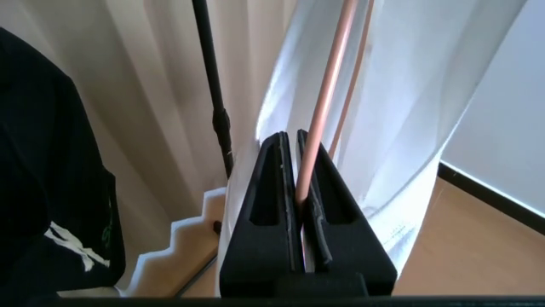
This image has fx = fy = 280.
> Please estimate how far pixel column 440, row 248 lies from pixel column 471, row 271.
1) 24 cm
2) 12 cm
2) 12 cm
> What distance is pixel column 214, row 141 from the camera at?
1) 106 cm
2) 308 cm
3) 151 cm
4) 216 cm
1) 106 cm
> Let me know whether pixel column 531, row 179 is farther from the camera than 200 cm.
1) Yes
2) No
2) No
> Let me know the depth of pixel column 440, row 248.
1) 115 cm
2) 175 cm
1) 115 cm
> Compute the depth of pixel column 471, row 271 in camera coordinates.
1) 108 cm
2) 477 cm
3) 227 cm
1) 108 cm
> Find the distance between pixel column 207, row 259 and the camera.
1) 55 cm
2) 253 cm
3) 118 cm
3) 118 cm
